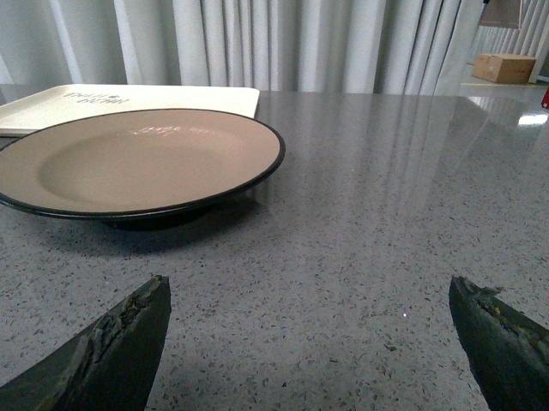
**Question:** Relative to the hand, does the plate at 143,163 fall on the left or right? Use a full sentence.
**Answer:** Relative to the end effector, the plate at 143,163 falls on the left.

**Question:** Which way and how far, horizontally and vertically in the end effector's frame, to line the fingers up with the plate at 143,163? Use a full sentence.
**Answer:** To center the plate at 143,163 on the tool axis, the gripper moves 128 millimeters to the left and 48 millimeters down.

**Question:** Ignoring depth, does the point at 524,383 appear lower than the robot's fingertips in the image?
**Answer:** Yes.

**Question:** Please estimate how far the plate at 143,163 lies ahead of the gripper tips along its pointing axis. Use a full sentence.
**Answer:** For the fingertips to be even with the plate at 143,163, the arm must advance 213 millimeters.

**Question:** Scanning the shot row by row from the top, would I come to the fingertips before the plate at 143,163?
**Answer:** No.

